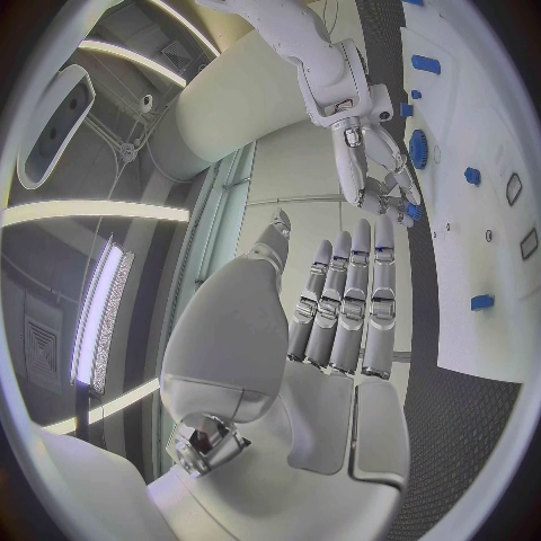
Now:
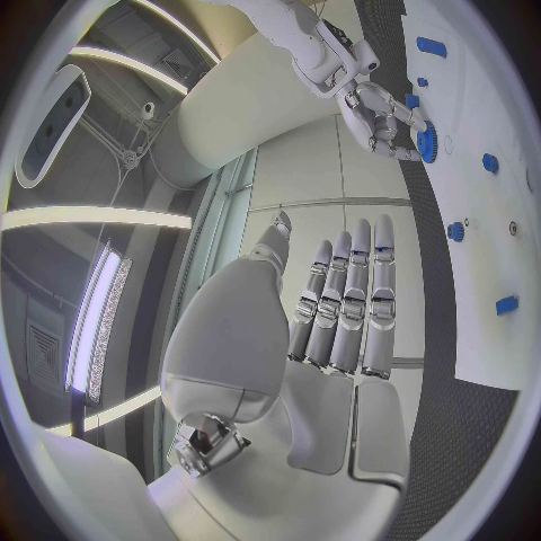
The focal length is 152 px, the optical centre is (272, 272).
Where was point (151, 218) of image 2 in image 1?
[149, 211]
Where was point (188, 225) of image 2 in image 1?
[186, 218]
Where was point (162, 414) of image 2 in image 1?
[160, 406]
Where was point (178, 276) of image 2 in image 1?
[176, 269]
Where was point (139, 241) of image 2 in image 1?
[136, 234]
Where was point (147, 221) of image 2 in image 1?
[145, 214]
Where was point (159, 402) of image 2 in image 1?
[157, 395]
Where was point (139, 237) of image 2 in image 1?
[136, 230]
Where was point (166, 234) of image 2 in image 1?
[163, 227]
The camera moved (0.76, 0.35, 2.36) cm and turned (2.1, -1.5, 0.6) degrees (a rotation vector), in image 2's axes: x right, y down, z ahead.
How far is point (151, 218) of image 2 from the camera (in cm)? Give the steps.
Same point in image 1: (149, 211)
Lens distortion: too large to triangulate
Depth ≈ 106.5 cm
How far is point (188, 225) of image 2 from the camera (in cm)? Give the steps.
Same point in image 1: (186, 218)
Lens distortion: too large to triangulate
Depth ≈ 138.3 cm
